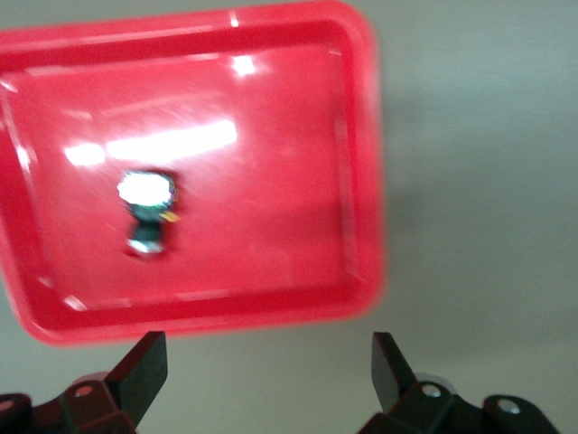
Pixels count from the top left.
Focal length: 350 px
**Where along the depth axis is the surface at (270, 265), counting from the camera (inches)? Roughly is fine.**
13 in

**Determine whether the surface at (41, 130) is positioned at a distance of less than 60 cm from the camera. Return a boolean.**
true

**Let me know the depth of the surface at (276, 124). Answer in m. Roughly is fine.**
0.31 m

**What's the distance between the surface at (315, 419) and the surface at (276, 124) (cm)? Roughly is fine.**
32 cm

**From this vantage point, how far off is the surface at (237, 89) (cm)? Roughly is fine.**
30 cm

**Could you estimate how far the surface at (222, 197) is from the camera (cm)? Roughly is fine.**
32 cm

